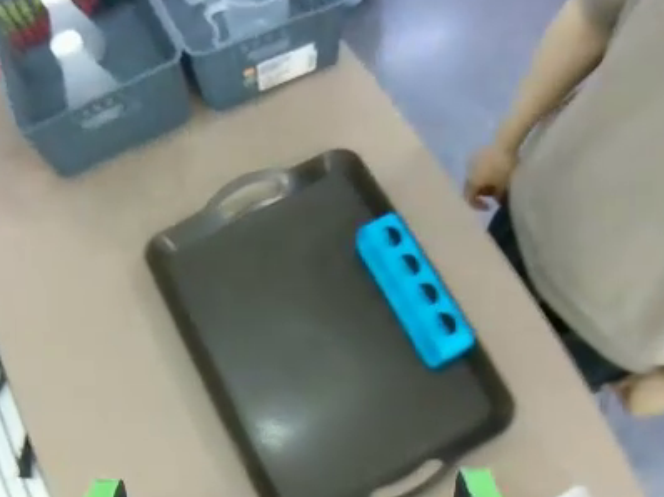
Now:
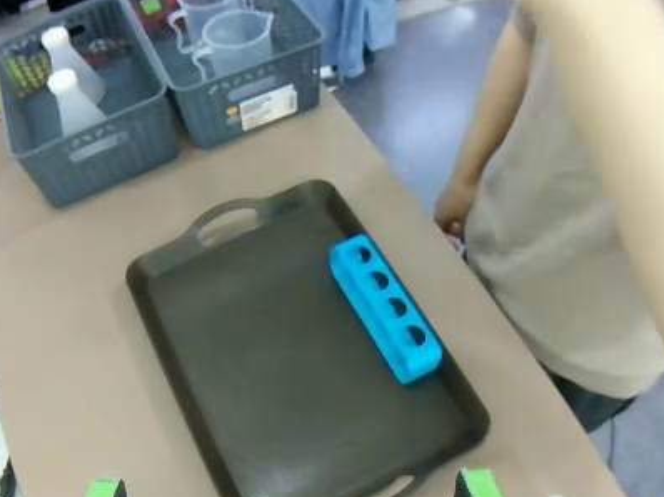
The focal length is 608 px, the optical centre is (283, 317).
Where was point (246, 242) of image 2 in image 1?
[267, 215]
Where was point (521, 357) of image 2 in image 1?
[545, 340]
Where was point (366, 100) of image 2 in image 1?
[364, 31]
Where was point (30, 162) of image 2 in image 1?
[38, 135]
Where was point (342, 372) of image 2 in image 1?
[371, 356]
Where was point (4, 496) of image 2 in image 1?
[22, 475]
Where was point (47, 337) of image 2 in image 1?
[63, 319]
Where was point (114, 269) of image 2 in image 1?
[130, 242]
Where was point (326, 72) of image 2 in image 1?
hidden
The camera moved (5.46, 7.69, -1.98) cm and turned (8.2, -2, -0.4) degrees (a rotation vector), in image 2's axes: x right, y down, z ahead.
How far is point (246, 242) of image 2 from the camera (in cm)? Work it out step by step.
Same point in image 1: (267, 215)
Lens distortion: small
Corrected for the turn = (267, 215) rotated by (-8.2, 2, 0.4) degrees = (289, 303)
Disparity in y = 303 − 242 = 61 px
Pixels from centre = 303 − 317 = -14 px
Depth = (focal length × move down − pixels from centre × move ahead) ÷ disparity = (608 × 7.69 − (-14) × (-1.98)) ÷ 61 = (4675.52 − 27.72) ÷ 61 = 4647.8 ÷ 61 = 76.2 cm
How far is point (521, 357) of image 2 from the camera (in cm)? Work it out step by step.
Same point in image 1: (545, 340)
Lens distortion: too large to triangulate
Depth by eye ≈ 66.0 cm
